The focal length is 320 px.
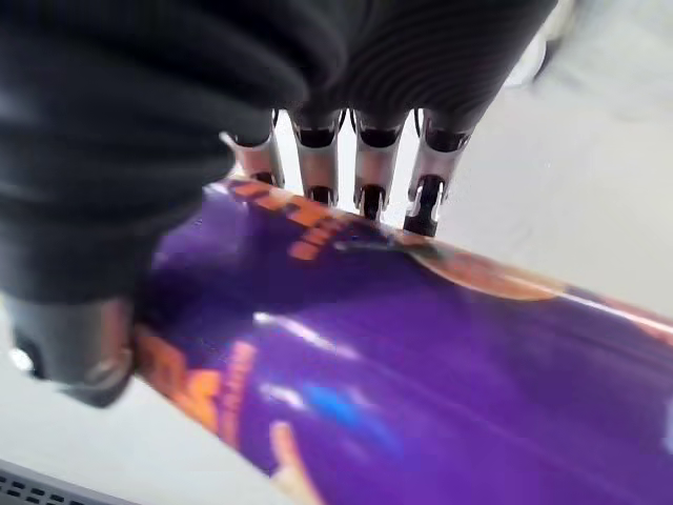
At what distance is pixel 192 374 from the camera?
0.293 ft

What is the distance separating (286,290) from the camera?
0.081m

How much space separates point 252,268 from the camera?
0.282 feet

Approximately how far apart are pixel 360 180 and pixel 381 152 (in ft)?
0.073

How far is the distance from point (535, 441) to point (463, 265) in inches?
1.67

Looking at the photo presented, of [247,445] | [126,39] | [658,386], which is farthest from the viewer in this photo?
[247,445]

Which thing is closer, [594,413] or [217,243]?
[594,413]

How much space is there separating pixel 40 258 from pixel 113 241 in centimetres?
1.4

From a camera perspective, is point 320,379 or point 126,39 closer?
point 126,39

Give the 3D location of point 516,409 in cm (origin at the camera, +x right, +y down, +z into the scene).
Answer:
(3.9, 3.0, 6.7)

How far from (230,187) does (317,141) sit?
0.110ft

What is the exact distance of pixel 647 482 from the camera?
5.8 centimetres

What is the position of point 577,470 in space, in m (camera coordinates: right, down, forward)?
(0.050, 0.041, 0.063)

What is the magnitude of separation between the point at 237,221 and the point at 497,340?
0.077 m

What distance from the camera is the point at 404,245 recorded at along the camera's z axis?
9.1 centimetres

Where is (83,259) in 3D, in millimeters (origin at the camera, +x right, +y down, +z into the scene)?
(-50, -1, 65)

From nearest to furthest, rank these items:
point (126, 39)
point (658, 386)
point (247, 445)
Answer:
point (126, 39) → point (658, 386) → point (247, 445)

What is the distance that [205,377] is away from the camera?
3.47 inches

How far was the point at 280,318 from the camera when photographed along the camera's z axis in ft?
0.267

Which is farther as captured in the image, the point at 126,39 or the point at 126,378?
the point at 126,378

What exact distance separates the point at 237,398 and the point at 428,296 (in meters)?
0.057

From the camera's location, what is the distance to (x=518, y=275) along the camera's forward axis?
8.6cm

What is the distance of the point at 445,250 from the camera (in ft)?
0.301
